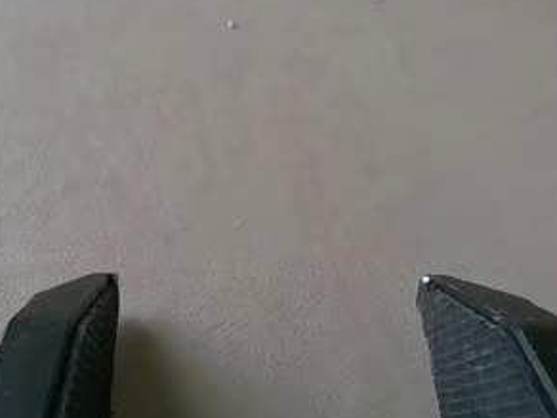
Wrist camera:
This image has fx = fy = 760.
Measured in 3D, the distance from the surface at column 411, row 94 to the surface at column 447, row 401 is 70 millimetres.
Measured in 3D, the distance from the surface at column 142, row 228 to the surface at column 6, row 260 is 21 millimetres.
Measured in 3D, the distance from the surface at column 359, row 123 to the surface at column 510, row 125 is 29 millimetres.
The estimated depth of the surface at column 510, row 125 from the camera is 147 millimetres.
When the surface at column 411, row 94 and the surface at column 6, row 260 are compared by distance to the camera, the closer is the surface at column 6, row 260.
